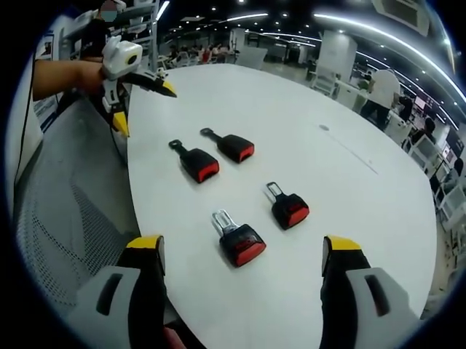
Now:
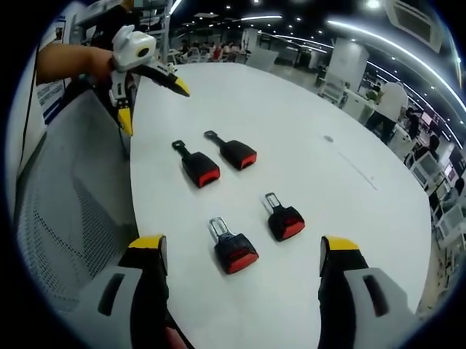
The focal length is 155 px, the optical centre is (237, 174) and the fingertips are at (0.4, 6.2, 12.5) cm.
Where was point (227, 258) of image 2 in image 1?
[234, 250]
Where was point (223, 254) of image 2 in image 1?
[228, 246]
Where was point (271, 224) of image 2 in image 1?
[275, 212]
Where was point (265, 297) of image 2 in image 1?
[275, 287]
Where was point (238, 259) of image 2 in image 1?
[245, 250]
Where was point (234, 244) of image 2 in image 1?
[239, 235]
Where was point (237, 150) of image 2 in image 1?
[234, 143]
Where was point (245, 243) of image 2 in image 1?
[251, 234]
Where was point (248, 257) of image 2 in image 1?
[255, 247]
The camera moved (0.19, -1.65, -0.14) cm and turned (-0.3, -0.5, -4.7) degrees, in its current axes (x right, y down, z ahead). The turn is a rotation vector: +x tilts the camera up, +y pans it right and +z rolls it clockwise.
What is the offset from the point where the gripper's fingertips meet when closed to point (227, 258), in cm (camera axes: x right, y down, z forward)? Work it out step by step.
Same point in image 1: (234, 250)
Lens distortion: too large to triangulate
Depth by eye ≈ 18.1 cm
Right of the camera ≈ -1.3 cm
Down from the camera ≈ 11.0 cm
From the fingertips = (right, down, depth) - fingertips = (-1.3, 11.0, 18.1) - (0.4, 6.2, 12.5) = (-1.7, 4.8, 5.6) cm
Between the fingers? no
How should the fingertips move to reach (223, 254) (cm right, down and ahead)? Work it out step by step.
Same point in image 1: (228, 246)
Lens distortion: too large to triangulate
Depth by eye ≈ 18.6 cm
Right of the camera ≈ -1.9 cm
Down from the camera ≈ 10.6 cm
From the fingertips = (right, down, depth) - fingertips = (-1.9, 10.6, 18.6) - (0.4, 6.2, 12.5) = (-2.3, 4.4, 6.1) cm
Between the fingers? no
